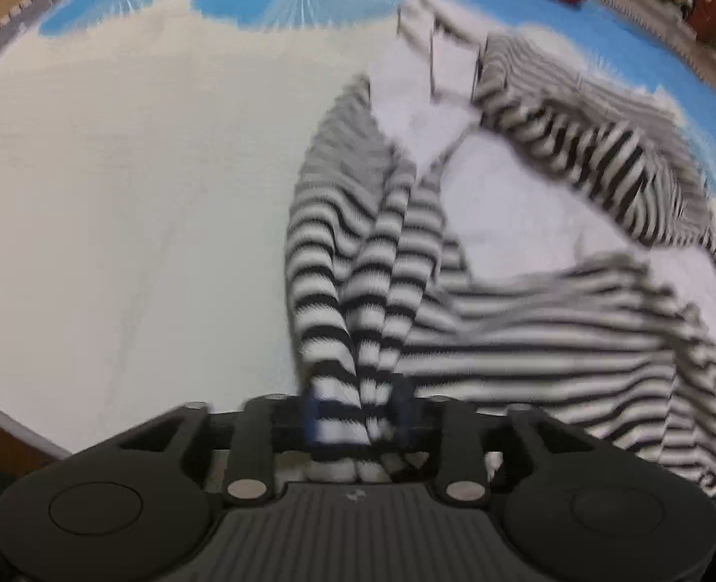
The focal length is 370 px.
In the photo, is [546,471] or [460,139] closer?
[546,471]

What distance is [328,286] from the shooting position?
0.159 meters

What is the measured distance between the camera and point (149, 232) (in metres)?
0.187

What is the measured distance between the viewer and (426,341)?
0.577ft

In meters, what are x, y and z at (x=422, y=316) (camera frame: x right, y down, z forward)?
(0.031, 0.012, 0.180)

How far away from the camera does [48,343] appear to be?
0.499ft

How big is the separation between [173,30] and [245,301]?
317 millimetres

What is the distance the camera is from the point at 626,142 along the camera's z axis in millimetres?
209

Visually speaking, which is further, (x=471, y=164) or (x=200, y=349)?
(x=471, y=164)

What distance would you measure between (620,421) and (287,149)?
26.8 cm

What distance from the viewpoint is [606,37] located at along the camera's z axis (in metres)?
0.523

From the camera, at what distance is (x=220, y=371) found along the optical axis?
164 millimetres

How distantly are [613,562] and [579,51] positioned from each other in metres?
0.665

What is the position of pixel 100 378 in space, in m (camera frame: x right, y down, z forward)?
(-0.130, 0.044, 0.152)

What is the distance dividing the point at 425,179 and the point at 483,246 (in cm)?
5.4

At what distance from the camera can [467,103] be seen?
26.8cm

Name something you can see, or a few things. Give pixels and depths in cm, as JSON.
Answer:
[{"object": "striped garment", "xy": [363, 278], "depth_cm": 16.8}, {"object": "pale bedcover", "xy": [133, 208], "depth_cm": 19.2}]

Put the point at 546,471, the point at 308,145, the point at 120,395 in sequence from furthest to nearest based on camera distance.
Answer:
the point at 308,145, the point at 120,395, the point at 546,471
